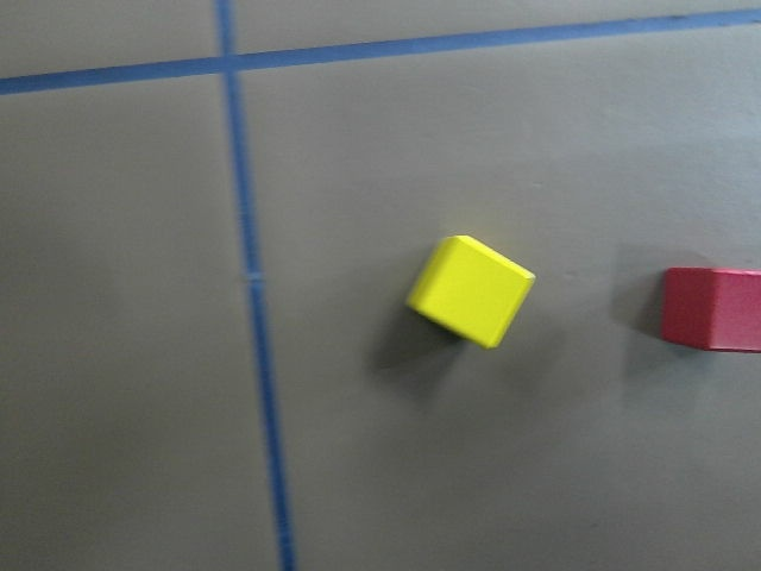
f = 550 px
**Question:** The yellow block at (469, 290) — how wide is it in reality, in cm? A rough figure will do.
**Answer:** About 5 centimeters.

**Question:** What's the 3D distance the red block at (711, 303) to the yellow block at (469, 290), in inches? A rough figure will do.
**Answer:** It comes to 5 inches.

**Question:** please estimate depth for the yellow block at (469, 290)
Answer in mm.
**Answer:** About 292 millimeters from the camera.

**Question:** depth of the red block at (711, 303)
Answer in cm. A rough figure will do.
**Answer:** Roughly 30 centimeters from the viewpoint.

